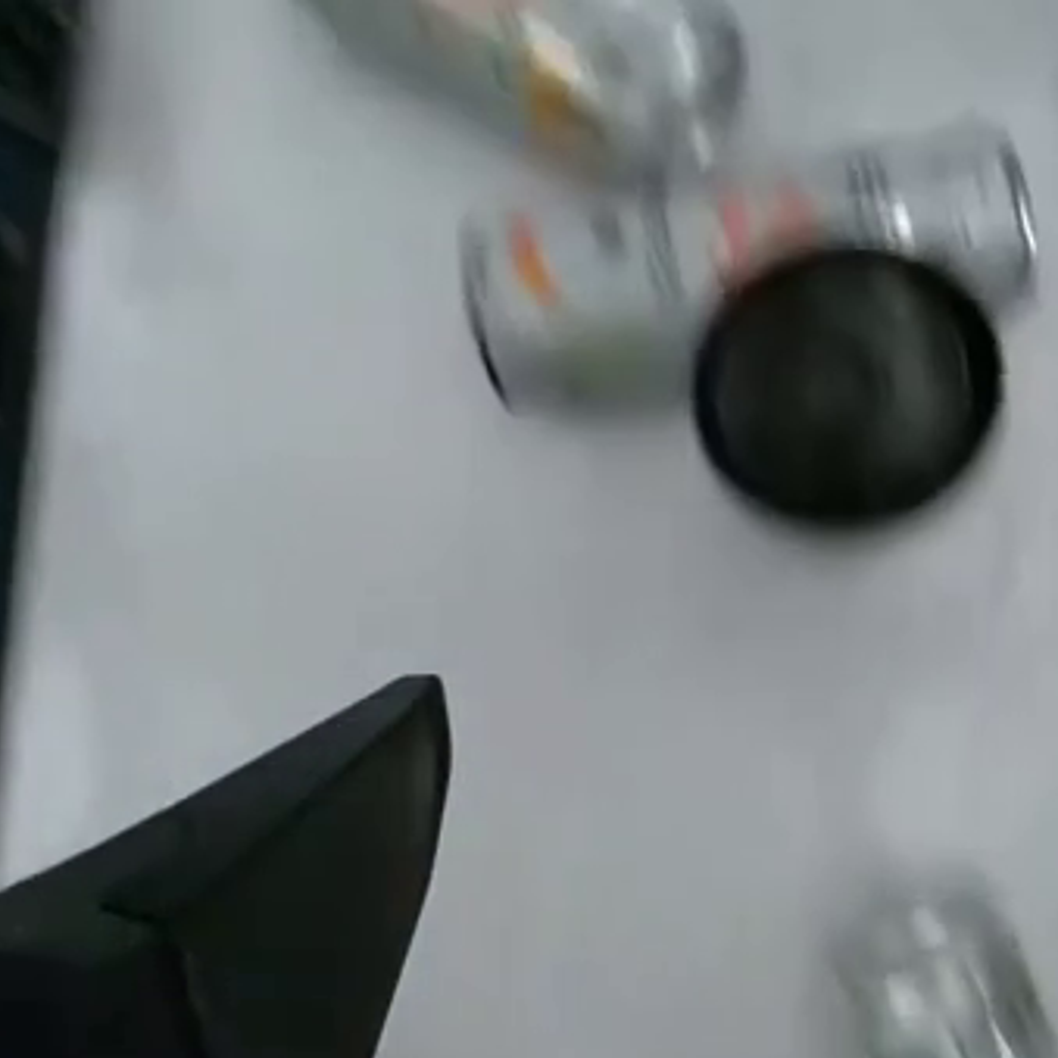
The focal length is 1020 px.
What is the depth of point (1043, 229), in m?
0.33
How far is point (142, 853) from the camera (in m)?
0.07
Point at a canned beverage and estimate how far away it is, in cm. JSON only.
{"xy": [600, 282], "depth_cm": 28.5}
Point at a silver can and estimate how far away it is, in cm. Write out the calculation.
Location: (931, 969)
Endpoints: (871, 1048), (1033, 991)
Apparent span = √((1033 − 871)² + (1048 − 991)²) = 172 px
Physical span ≈ 5.2 cm
Depth = focal length × physical span / apparent span = 1020 × 5.2 / 172 = 30.8 cm
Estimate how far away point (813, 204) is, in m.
0.28
